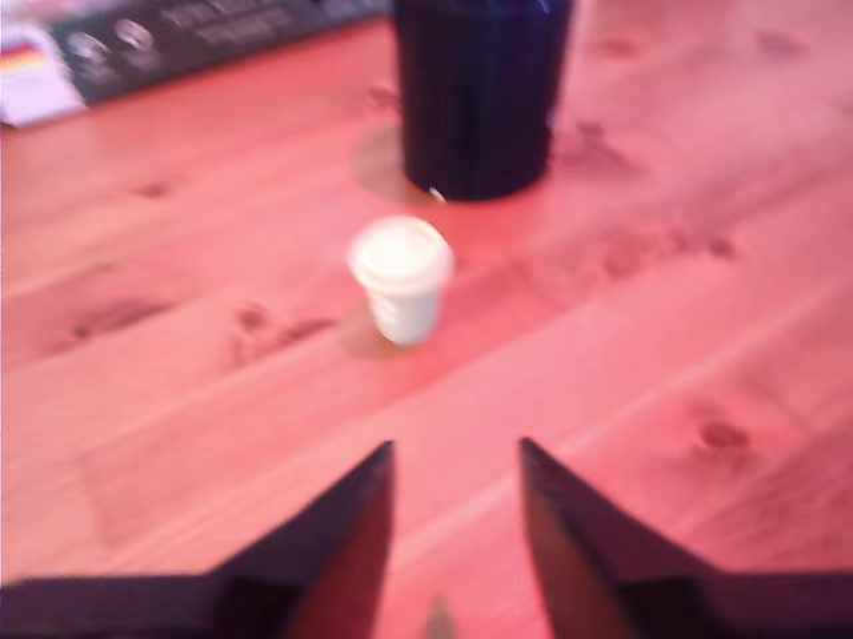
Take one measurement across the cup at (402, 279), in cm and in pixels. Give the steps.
Actual span ≈ 3.4 cm
Edges: (368, 295), (453, 256)
Span in pixels = sqrt((453 - 368)^2 + (295 - 256)^2) = 94 px
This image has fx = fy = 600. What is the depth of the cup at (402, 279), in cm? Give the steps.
Depth = focal length * actual span / span in pixels = 600 * 3.4 / 94 = 21.7 cm
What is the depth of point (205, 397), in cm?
23.2
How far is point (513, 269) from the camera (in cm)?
27.4
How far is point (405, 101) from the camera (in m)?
0.288
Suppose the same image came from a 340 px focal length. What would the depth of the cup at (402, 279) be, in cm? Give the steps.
Depth = focal length * actual span / span in pixels = 340 * 3.4 / 94 = 12.3 cm
